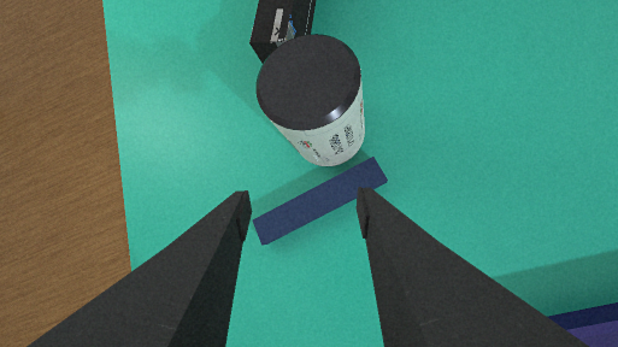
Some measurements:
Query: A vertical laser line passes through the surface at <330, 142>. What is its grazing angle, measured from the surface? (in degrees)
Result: 0 deg
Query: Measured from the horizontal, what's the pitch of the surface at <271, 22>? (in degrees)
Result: 0 deg
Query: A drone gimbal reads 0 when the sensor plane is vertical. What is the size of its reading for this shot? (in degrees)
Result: 73 deg
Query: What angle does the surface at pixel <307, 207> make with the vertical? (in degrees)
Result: 90 deg
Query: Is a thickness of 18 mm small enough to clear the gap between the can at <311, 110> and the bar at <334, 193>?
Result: no
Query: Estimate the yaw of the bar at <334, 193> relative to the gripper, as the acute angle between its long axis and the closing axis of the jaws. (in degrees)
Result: 24 deg
